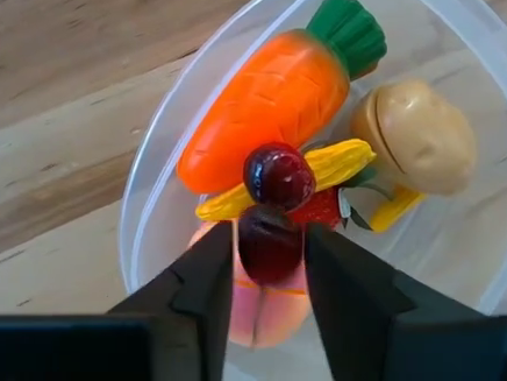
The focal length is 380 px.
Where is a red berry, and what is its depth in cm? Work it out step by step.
Position in the image: (278, 173)
Opposite edges: (262, 145), (293, 208)
Span in pixels = √((293 - 262)² + (208 - 145)²) = 70 px
Actual span ≈ 2.4 cm
Distance = focal length × actual span / span in pixels = 380 × 2.4 / 70 = 13.0 cm
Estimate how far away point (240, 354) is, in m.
0.191
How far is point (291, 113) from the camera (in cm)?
13.4
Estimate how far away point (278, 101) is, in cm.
13.3
